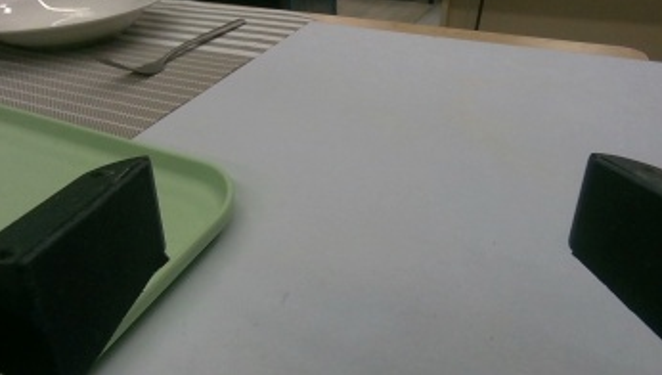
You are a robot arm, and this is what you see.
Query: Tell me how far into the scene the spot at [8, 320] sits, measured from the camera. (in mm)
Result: 57mm
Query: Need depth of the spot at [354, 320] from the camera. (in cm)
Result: 15.8cm
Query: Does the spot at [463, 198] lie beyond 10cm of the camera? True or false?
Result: True
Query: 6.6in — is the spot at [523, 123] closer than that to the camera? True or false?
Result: False
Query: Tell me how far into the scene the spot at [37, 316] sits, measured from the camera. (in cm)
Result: 5.7cm
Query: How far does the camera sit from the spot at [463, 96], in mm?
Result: 303mm
